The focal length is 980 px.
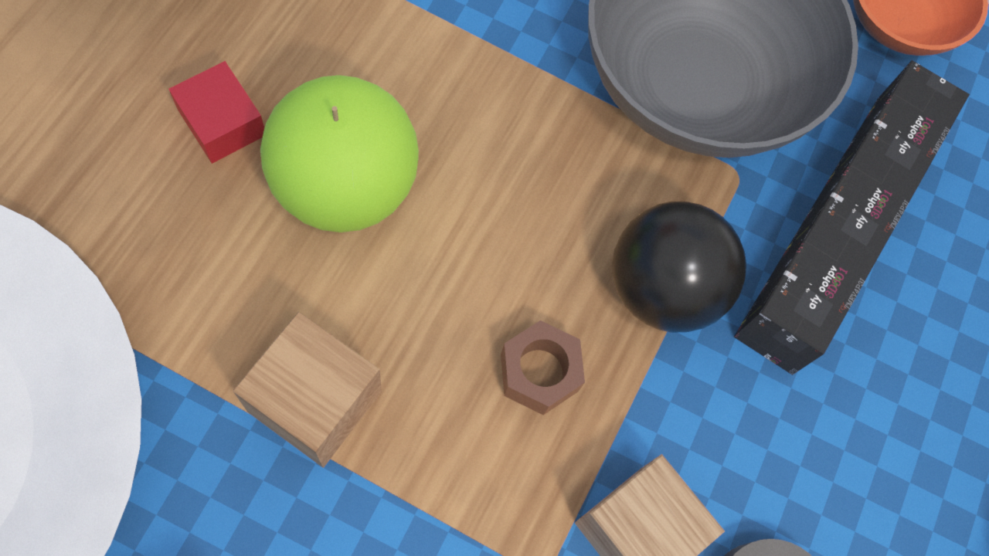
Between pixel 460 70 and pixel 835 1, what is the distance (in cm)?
21.2

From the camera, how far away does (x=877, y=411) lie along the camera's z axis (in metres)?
0.518

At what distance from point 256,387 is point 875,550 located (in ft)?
1.034

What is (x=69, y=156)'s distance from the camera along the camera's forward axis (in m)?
0.525

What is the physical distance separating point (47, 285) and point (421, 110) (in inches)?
8.50

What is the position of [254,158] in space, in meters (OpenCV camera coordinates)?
(-0.131, -0.065, 0.534)

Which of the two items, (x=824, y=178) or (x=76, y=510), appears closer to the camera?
(x=76, y=510)

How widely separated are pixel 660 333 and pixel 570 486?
0.095 metres

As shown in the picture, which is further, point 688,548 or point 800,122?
point 800,122

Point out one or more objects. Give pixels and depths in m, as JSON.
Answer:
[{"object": "cube", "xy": [310, 388], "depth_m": 0.446}, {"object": "box", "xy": [851, 220], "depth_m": 0.507}]

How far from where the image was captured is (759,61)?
1.895 ft

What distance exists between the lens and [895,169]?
1.704ft

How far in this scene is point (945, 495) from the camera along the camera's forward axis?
506mm

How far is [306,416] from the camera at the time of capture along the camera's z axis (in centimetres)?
44.2

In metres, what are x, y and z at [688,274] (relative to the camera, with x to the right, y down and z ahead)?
(0.092, -0.002, 0.465)

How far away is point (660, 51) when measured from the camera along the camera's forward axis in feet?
1.889

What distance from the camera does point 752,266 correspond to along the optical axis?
54.1 cm

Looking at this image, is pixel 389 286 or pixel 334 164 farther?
pixel 389 286
